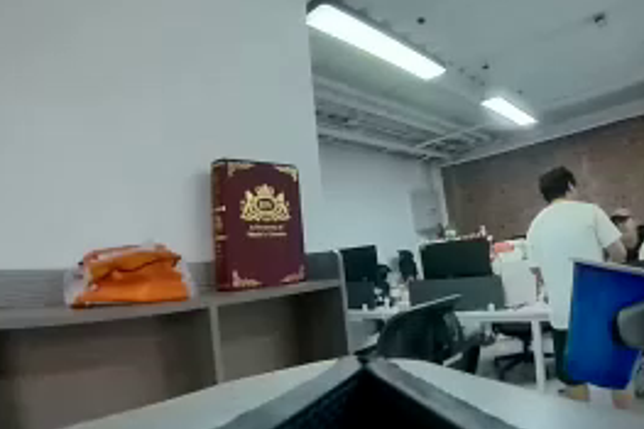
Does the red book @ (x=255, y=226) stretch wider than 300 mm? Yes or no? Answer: No.
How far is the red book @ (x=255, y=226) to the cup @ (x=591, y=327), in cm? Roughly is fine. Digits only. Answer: 53
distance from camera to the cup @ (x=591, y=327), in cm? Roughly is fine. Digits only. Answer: 19
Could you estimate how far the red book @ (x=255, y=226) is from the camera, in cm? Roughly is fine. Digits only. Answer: 62
